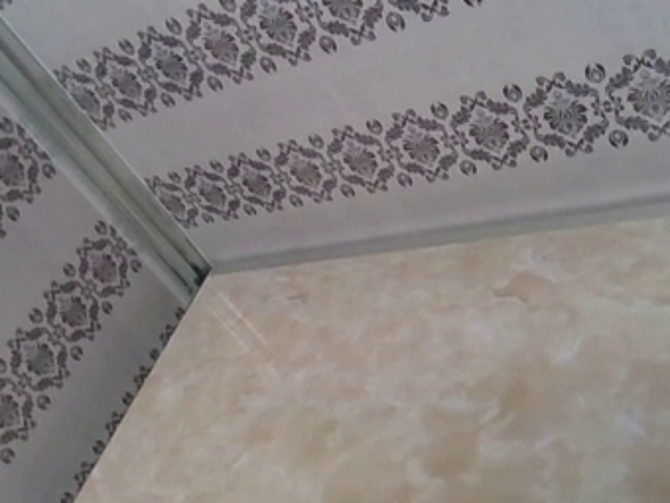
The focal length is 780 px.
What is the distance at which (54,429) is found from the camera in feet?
2.396

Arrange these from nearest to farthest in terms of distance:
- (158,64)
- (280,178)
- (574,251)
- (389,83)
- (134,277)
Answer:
1. (574,251)
2. (389,83)
3. (158,64)
4. (280,178)
5. (134,277)

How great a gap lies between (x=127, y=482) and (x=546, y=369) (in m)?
0.362

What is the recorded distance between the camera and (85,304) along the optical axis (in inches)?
30.64

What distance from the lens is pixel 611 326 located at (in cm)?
49.6

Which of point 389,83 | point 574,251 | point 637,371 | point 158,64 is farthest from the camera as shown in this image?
point 158,64

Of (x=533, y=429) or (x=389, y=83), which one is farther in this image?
(x=389, y=83)

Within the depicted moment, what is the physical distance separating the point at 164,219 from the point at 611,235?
0.471 metres

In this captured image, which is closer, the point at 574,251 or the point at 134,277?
the point at 574,251

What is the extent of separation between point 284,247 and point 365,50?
25.8 centimetres

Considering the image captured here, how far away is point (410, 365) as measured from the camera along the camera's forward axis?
0.564 meters

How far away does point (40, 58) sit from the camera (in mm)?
732

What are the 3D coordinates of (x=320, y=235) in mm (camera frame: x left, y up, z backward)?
(14, 14, -763)

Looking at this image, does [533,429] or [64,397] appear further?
[64,397]

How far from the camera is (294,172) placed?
71.4 centimetres

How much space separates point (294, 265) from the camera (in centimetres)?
74.6

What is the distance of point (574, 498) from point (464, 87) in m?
0.306

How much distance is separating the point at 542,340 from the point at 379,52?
0.242 metres

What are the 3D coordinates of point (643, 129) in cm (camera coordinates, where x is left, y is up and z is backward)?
(-21.4, 8.4, -55.0)

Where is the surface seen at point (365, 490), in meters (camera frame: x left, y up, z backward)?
(-0.020, -0.157, -0.499)

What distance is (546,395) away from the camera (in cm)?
48.2

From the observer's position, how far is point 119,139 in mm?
775

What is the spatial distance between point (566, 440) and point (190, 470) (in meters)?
0.304
